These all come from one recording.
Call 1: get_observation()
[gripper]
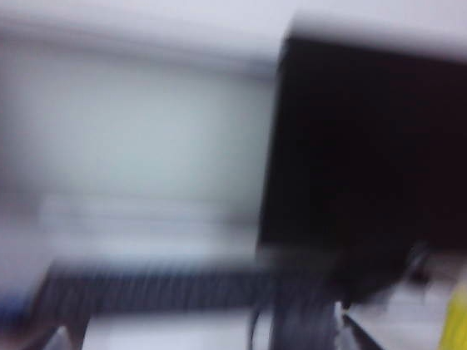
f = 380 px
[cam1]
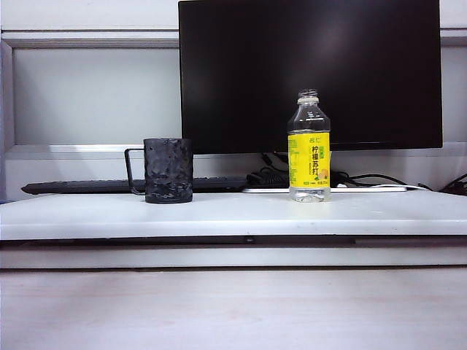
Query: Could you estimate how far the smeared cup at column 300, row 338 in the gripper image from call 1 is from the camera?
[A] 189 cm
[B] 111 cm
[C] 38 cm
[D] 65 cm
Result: C
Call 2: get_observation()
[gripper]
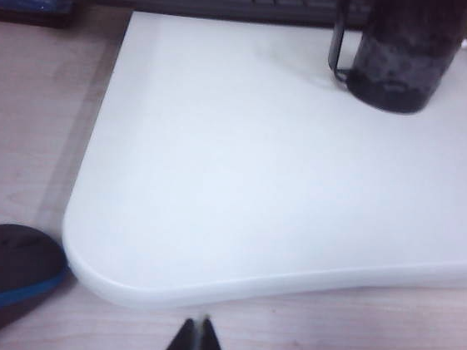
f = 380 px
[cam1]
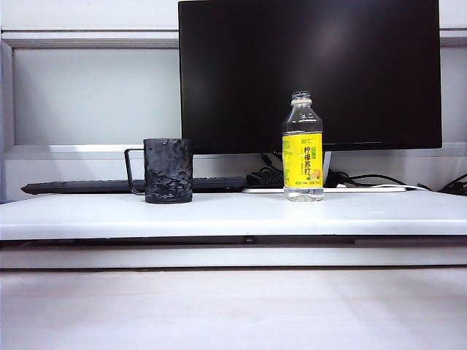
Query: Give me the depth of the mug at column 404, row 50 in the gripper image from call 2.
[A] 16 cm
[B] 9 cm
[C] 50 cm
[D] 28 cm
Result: D
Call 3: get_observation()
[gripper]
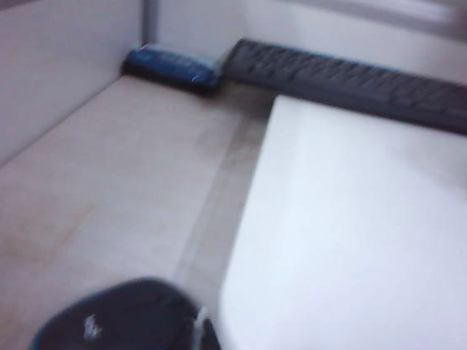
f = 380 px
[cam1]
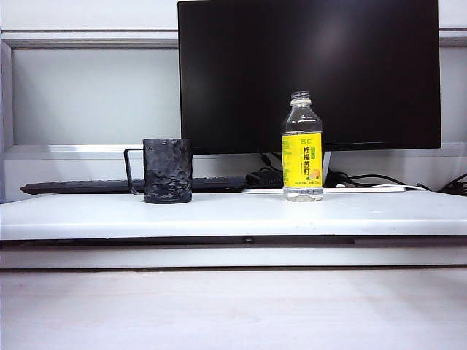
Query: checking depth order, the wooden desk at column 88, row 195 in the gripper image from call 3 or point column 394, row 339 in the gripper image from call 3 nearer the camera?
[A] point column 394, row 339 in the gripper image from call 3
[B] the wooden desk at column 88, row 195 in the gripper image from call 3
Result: A
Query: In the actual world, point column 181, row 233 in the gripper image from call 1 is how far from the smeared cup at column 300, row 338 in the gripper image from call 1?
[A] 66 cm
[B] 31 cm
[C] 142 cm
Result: B
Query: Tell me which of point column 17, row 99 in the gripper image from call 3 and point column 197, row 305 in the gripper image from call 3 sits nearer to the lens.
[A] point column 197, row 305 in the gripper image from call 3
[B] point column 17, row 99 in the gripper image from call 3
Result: A
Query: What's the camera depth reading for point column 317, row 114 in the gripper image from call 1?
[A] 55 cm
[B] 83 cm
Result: A
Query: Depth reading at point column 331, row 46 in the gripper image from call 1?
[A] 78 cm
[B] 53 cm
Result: B
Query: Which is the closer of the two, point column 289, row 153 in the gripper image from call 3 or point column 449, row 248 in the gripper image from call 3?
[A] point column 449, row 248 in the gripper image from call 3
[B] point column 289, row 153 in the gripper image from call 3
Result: A
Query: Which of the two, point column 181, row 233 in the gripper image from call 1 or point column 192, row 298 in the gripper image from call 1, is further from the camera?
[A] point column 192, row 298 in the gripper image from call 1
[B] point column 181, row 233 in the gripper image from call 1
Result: B
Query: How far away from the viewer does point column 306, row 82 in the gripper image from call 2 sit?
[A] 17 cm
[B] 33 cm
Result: B
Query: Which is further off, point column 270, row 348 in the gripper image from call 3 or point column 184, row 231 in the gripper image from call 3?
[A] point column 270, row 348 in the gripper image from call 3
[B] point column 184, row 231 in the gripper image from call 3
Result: B
